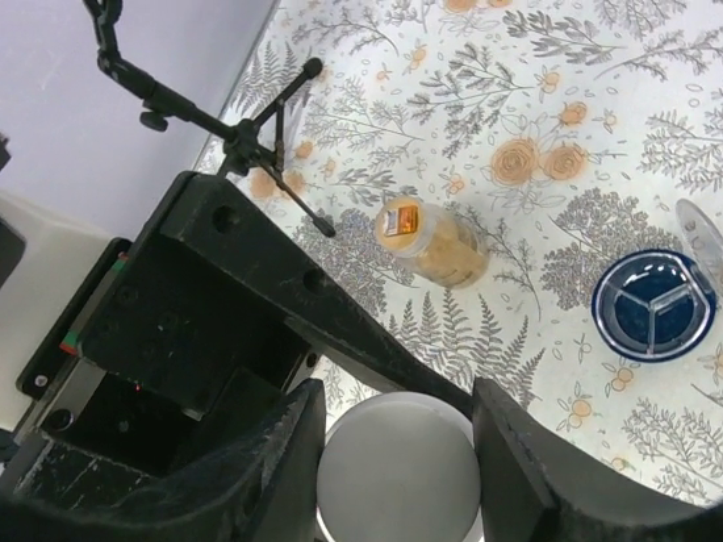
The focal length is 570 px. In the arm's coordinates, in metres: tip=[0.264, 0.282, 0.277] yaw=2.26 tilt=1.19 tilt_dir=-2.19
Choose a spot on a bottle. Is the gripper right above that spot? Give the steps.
Bottle: pixel (433, 242)
Where the gripper would land: (458, 402)
Error right in the image ~ -0.097 m
Error up in the image ~ 0.124 m
Image right, in the arm's axes = (cos(yaw), sin(yaw)) = (cos(2.26), sin(2.26)) = (-0.636, 0.772)
Image up, in the arm's axes = (-sin(yaw), cos(yaw)) = (-0.772, -0.636)
Move = error right * image right + error up * image up = -0.097 * (-0.636, 0.772) + 0.124 * (-0.772, -0.636) = (-0.034, -0.154) m
Target = tip + move = (0.264, 0.282) + (-0.034, -0.154) = (0.230, 0.128) m
Distance to move = sqrt((-0.034)**2 + (-0.154)**2) = 0.158 m
Lined up (within 0.02 m)? 0.158 >= 0.02, so no
